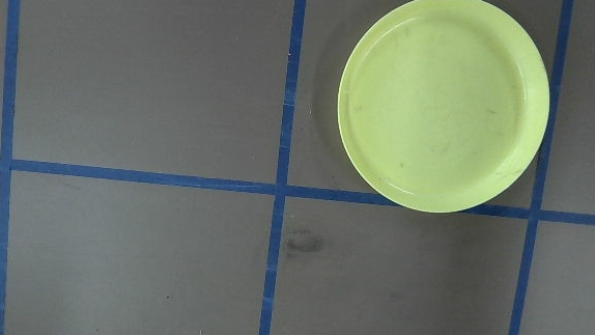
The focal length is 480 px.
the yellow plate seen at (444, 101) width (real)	18.4 cm
